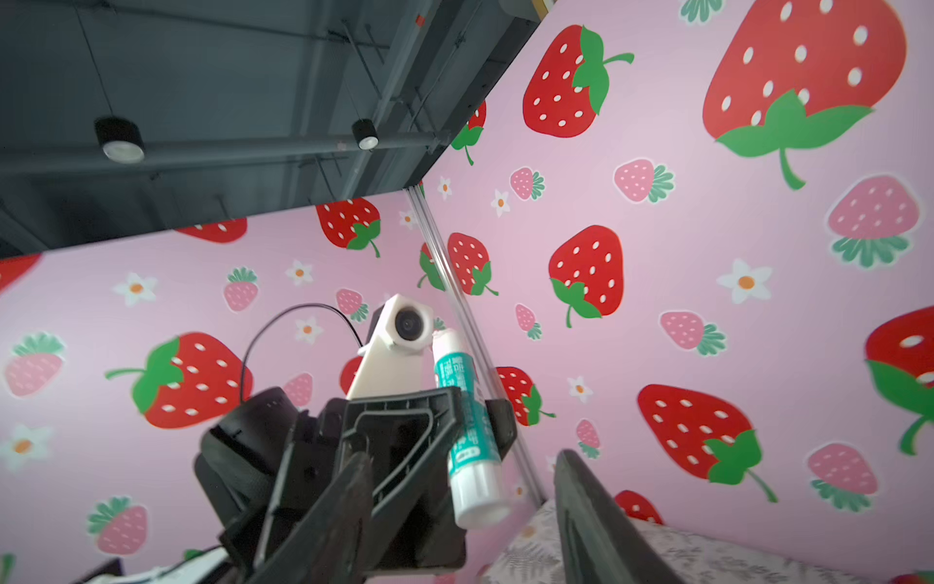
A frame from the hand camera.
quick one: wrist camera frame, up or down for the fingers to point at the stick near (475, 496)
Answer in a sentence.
It has to go down to point at the stick near (475, 496).
